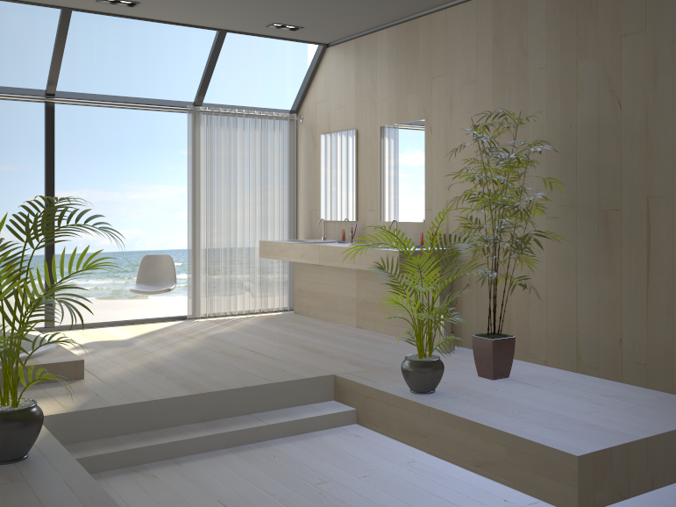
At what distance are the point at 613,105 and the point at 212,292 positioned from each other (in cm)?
444

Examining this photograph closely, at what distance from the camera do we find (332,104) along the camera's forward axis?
25.2 feet

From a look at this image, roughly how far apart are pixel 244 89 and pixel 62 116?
13.0 feet

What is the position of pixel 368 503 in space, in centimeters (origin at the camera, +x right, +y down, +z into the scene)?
(14, 115, 366)

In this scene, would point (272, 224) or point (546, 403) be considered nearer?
point (546, 403)

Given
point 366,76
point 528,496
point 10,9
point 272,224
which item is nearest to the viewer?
point 528,496

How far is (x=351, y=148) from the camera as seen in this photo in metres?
7.38

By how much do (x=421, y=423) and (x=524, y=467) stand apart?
2.63 ft

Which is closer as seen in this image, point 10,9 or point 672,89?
point 672,89

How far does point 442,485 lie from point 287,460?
2.94 feet

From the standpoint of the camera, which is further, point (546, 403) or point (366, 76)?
point (366, 76)

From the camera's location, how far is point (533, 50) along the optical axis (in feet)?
17.6

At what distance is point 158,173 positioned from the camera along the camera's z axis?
57.7ft

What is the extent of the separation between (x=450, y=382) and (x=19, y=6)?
48.6 feet

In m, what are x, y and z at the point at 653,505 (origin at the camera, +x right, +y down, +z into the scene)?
(1.44, 1.15, 3.55)

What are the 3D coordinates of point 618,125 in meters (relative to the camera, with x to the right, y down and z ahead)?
(1.77, -0.80, 4.77)

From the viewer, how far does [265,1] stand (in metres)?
6.14

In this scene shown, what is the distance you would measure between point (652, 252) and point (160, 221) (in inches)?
565

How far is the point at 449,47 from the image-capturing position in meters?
6.14

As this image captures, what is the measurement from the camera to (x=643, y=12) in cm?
458

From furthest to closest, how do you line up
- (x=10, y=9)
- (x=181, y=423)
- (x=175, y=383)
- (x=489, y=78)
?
(x=10, y=9), (x=489, y=78), (x=175, y=383), (x=181, y=423)

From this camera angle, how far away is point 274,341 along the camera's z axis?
6.50 meters

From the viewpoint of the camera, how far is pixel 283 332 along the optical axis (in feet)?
23.0
